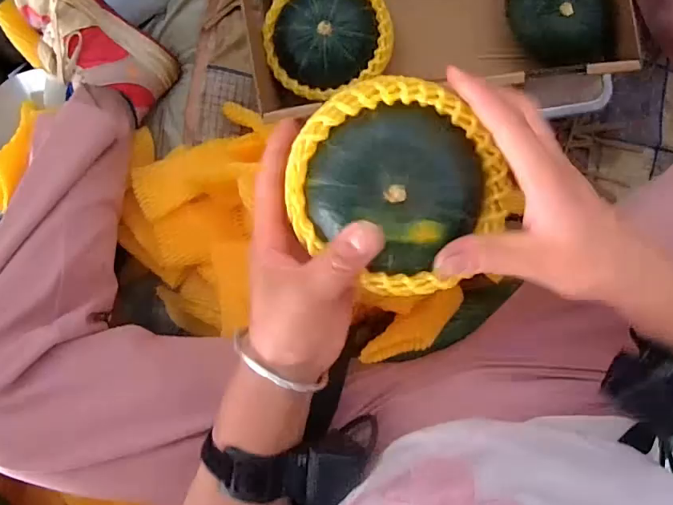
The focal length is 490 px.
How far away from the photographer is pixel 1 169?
0.460m

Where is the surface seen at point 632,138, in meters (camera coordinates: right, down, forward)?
(0.366, -0.133, 0.521)

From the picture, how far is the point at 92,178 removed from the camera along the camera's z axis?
1.452 feet

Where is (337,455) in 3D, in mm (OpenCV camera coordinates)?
(-3, 131, 299)

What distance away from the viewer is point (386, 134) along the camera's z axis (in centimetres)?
26.0

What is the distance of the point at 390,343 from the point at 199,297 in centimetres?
27.2

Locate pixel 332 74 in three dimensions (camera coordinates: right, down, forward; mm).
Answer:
(-5, -153, 408)

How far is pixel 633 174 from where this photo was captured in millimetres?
532

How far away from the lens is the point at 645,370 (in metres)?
0.233

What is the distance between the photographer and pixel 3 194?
18.51 inches

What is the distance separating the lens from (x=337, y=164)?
265mm

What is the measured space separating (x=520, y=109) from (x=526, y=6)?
0.190 metres

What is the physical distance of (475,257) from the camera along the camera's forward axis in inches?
10.12

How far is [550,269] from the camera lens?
9.68 inches
